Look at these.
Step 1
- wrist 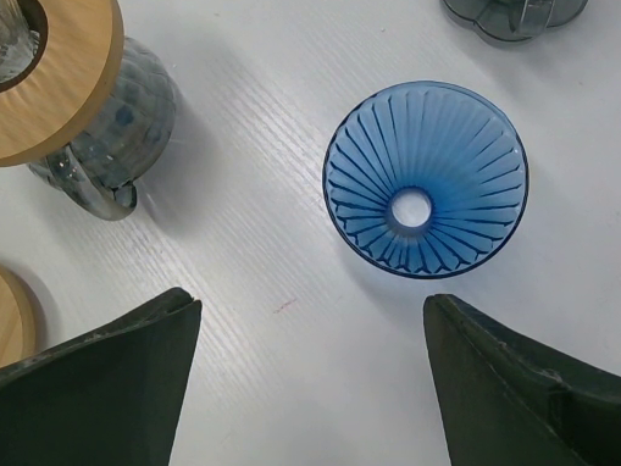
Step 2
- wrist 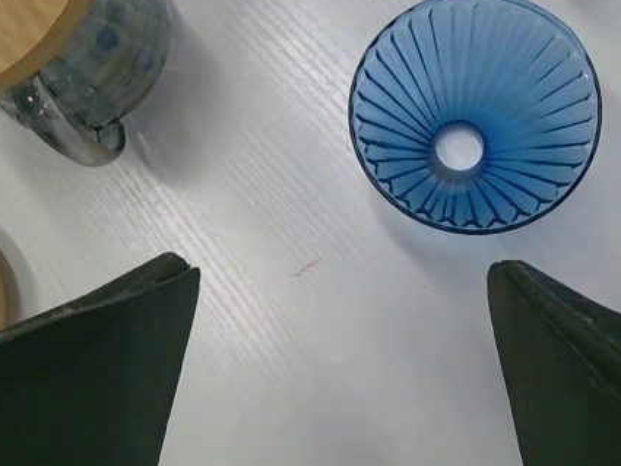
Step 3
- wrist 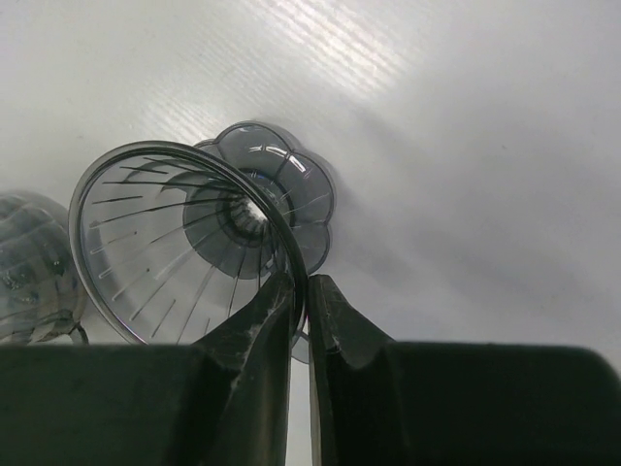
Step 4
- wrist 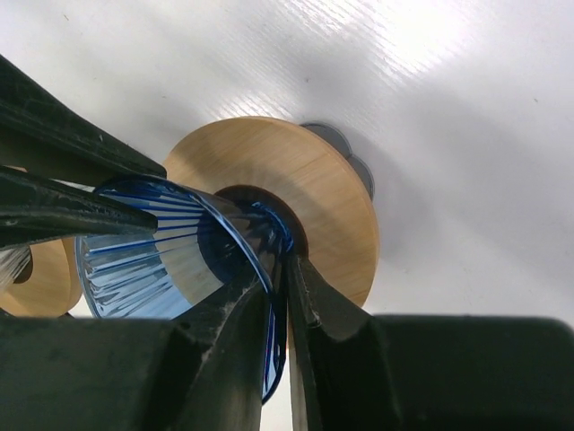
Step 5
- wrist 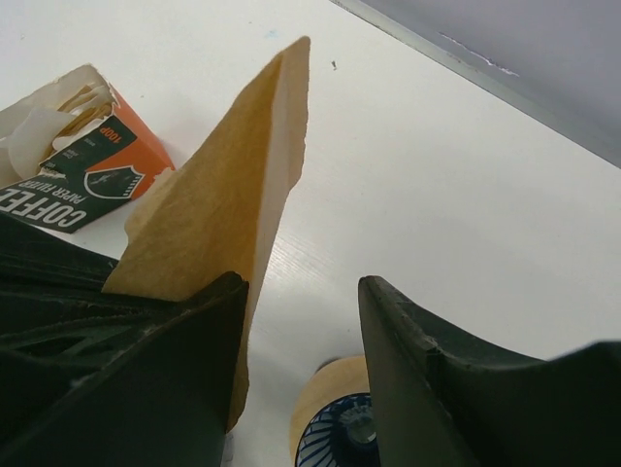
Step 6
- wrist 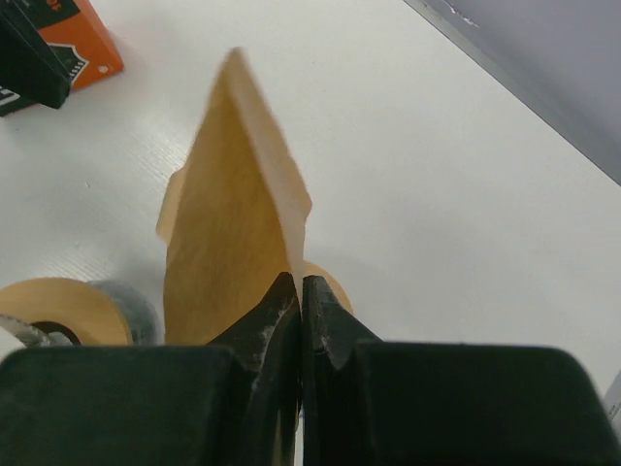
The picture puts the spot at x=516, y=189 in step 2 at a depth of 23 cm.
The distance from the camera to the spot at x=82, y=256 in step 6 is 38 cm.
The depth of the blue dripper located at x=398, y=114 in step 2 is 25 cm.
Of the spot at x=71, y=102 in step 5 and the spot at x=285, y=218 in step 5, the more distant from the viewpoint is the spot at x=285, y=218 in step 5.
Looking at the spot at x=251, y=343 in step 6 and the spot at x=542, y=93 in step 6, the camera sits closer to the spot at x=251, y=343 in step 6.
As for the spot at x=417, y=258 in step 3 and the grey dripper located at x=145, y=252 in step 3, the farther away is the spot at x=417, y=258 in step 3.
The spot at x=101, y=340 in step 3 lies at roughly 29 cm from the camera.
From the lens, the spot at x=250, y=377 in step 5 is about 39 cm away.
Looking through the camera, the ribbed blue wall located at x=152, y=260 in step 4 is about 17 cm away.
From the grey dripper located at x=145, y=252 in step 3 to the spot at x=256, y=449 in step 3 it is 14 cm.
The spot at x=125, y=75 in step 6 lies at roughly 40 cm from the camera.
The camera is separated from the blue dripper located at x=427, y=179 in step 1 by 28 cm.
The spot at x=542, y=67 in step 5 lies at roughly 41 cm from the camera.
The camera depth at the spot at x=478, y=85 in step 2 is 25 cm.
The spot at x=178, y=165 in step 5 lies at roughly 42 cm from the camera.
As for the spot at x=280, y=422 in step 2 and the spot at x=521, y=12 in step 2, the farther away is the spot at x=280, y=422 in step 2.
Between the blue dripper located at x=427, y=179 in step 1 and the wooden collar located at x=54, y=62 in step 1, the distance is 20 cm.
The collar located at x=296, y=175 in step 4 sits 15 cm from the camera.
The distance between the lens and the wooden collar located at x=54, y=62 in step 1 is 22 cm.
